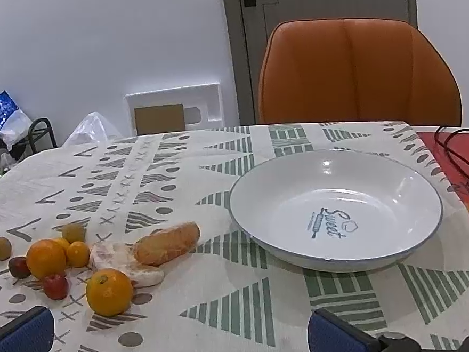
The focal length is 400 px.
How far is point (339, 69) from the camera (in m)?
0.807
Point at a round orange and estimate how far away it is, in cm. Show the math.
Location: (109, 290)
Edges: (104, 269), (115, 315)
Apparent span = √((115 − 104)² + (315 − 269)²) = 47 px
Real span ≈ 3.9 cm
Depth = focal length × real span / apparent span = 400 × 3.9 / 47 = 33.2 cm
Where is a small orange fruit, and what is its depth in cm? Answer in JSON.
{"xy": [77, 252], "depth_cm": 39.2}
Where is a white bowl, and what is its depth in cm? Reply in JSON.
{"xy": [337, 211], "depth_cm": 39.3}
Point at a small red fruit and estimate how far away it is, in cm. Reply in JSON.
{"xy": [56, 286], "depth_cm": 35.3}
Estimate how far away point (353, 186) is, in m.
0.414
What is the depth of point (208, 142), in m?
0.624
